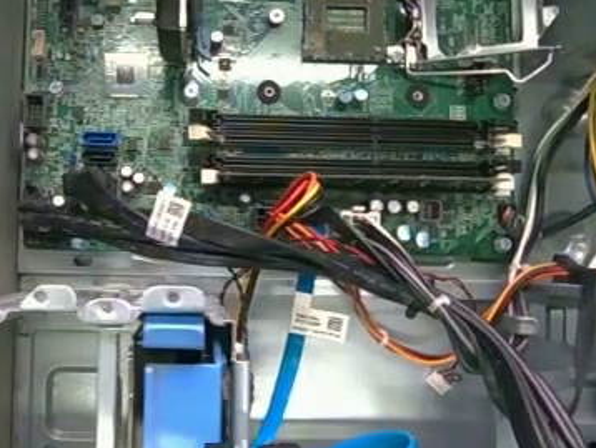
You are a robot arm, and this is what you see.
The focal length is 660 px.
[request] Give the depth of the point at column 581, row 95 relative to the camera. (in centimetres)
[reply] I'd say 34.7cm.
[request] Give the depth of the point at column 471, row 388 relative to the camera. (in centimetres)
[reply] I'd say 35.7cm.
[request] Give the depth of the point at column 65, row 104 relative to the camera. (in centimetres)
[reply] I'd say 31.2cm.
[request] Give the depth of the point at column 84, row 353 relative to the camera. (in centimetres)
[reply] I'd say 32.2cm.
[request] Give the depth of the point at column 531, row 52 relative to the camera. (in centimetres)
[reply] I'd say 32.9cm.
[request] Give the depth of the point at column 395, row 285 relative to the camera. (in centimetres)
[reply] I'd say 28.1cm.
